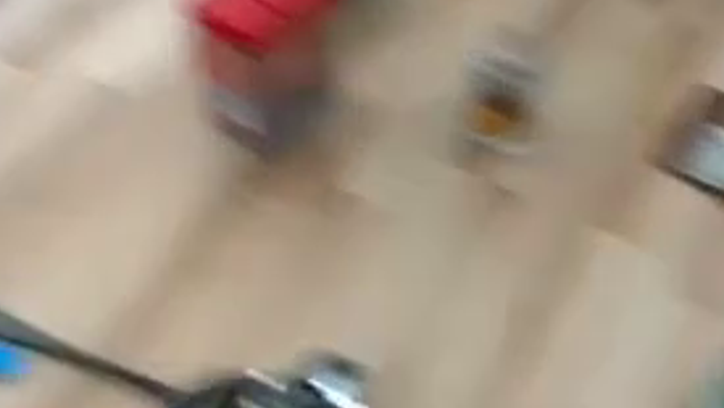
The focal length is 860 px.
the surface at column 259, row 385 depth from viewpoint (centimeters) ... 37
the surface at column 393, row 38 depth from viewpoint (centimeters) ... 53
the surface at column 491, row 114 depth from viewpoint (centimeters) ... 45
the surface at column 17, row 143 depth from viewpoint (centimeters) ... 47
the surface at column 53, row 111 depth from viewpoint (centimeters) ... 48
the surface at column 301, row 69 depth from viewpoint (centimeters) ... 45
